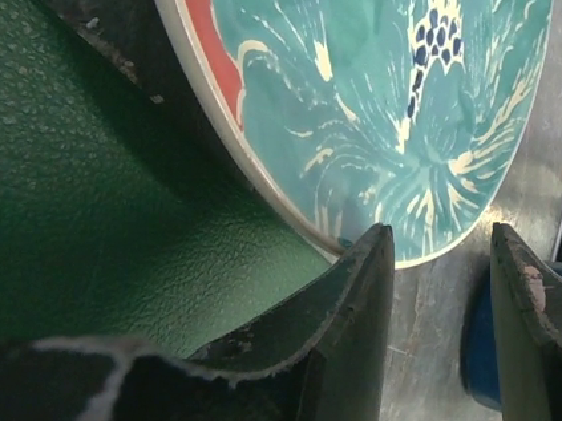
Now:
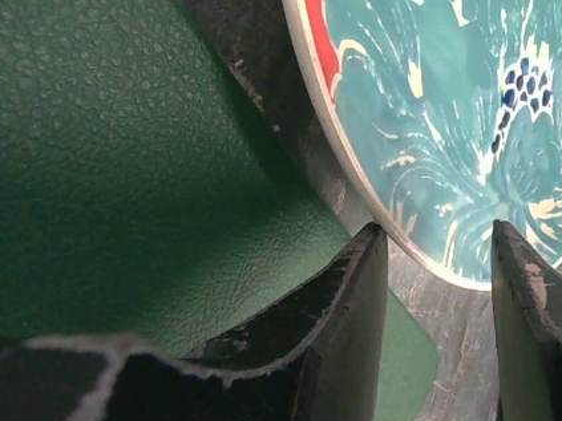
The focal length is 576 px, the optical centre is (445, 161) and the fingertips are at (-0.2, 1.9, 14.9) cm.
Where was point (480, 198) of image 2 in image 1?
[401, 169]
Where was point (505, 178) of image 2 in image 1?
[423, 140]
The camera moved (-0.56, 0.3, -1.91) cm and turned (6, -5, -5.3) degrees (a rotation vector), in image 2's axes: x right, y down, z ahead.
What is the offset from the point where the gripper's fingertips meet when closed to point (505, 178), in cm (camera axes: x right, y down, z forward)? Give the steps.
In image 1: (423, 140)
Lens distortion: too large to triangulate
Depth by eye ≈ 21.2 cm
Right of the camera = (x - centre x) · depth / focal length = (505 - 445) · 21.2 / 576 = 2.2 cm
Down from the camera = (y - centre y) · depth / focal length = (178 - 161) · 21.2 / 576 = 0.6 cm
Offset = (right, down, depth) - fingertips = (2.2, 0.6, 21.2) - (-0.2, 1.9, 14.9) = (2.4, -1.3, 6.3) cm
Would the fingertips close on that exact spot? no
